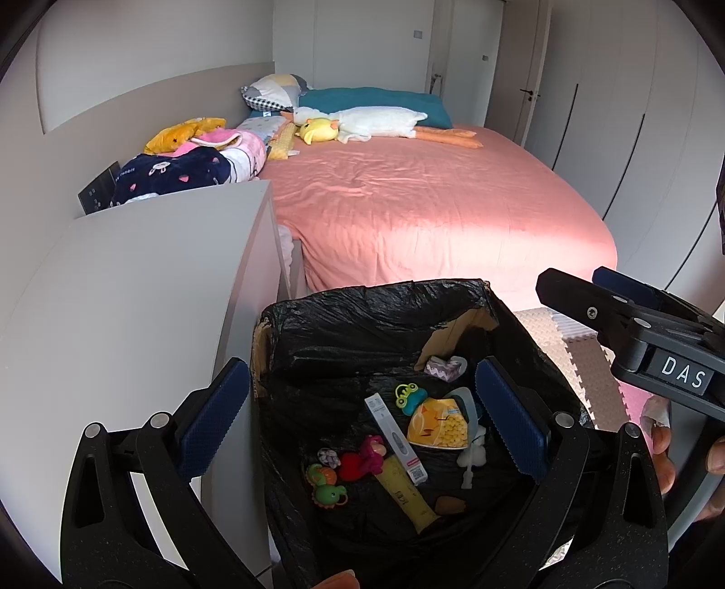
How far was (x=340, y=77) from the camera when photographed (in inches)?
84.56

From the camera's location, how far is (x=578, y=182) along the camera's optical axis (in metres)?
1.648

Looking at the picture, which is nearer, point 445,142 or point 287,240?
point 287,240

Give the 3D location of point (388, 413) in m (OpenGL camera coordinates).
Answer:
(0.036, -0.199, -0.420)

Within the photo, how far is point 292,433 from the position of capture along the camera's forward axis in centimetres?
32.2

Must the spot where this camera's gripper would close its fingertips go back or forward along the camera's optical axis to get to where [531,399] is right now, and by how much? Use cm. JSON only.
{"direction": "back", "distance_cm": 5.7}

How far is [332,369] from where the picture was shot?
404 mm

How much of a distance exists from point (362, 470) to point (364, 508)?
65 mm

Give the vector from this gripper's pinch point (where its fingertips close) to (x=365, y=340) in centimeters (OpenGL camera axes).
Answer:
(0.0, -3.7, -26.4)

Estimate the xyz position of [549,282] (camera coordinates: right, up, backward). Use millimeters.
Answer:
(92, 4, -118)

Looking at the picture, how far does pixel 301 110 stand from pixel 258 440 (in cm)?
166.8

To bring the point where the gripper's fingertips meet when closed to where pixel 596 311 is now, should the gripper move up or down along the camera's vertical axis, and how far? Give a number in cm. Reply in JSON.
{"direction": "up", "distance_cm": 2.5}

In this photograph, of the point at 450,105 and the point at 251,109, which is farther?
the point at 450,105

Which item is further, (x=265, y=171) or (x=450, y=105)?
(x=450, y=105)

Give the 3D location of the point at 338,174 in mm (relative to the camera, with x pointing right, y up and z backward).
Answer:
(-106, 450, -1022)

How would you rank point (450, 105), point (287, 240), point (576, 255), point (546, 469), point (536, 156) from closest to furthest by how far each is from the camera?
1. point (546, 469)
2. point (287, 240)
3. point (576, 255)
4. point (536, 156)
5. point (450, 105)

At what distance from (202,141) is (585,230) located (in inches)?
56.75

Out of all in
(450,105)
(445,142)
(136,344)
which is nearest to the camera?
(136,344)

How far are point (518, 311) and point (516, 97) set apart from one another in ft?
7.346

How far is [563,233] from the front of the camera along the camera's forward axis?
0.890 metres

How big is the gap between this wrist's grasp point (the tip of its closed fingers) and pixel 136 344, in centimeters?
20.8

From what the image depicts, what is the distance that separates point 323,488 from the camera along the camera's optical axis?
0.332 m

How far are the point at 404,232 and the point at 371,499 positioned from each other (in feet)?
2.336

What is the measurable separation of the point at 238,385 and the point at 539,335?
1.318 m

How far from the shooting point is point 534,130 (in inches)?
79.00

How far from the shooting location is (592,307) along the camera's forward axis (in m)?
0.094

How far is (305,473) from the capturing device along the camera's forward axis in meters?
0.355
